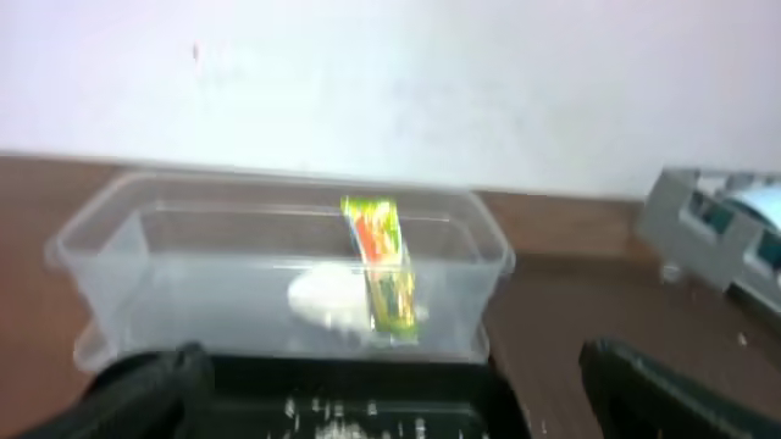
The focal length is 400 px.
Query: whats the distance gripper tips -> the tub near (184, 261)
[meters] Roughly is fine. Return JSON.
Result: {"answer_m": 0.21}
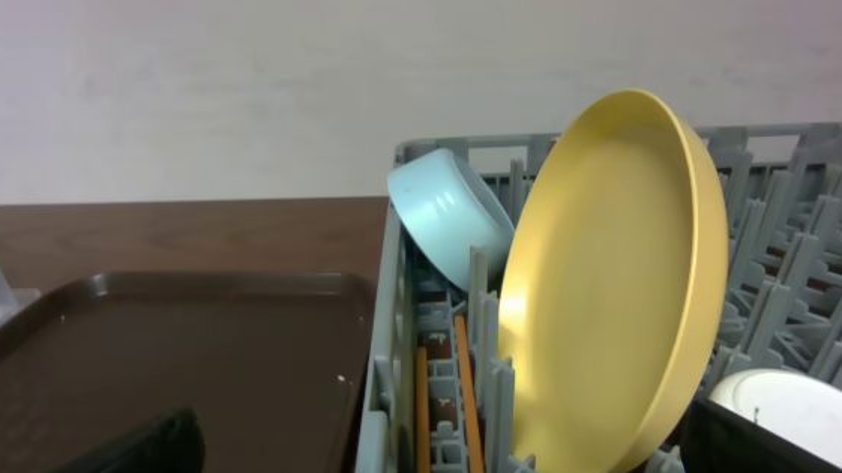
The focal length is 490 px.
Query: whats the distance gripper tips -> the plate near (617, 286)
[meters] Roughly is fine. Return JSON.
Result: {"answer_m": 0.18}
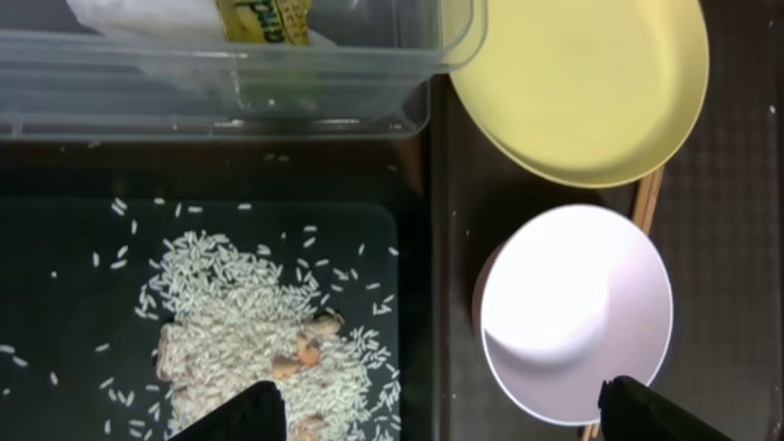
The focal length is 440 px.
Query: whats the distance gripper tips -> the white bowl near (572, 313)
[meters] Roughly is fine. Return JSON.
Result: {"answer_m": 0.21}
